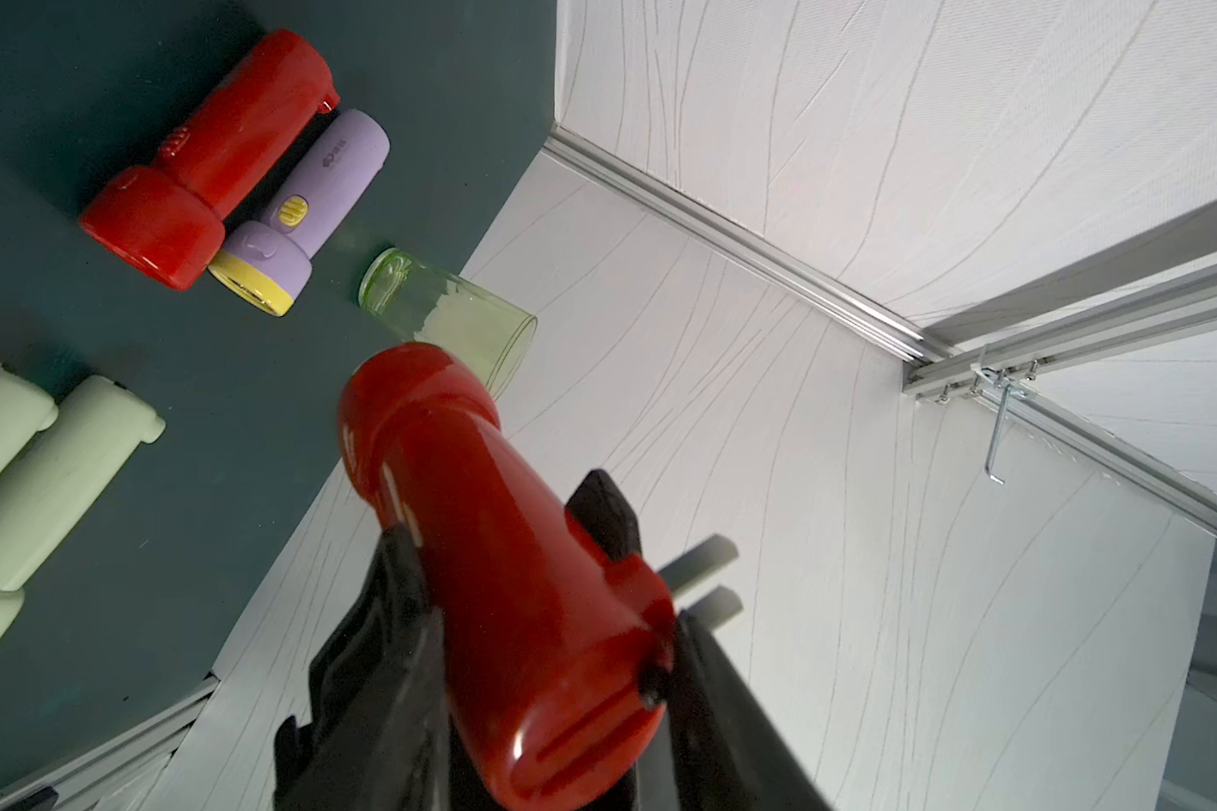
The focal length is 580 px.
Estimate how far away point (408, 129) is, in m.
0.44
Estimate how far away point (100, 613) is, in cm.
38.1
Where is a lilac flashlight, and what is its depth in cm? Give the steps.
Position in the image: (262, 263)
Endpoints: (242, 296), (364, 113)
Span in pixels = √((364 − 242)² + (296 − 113)²) = 220 px
True span ≈ 12.0 cm
Depth = focal length × true span / span in pixels = 580 × 12.0 / 220 = 31.6 cm
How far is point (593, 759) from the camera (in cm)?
9.0
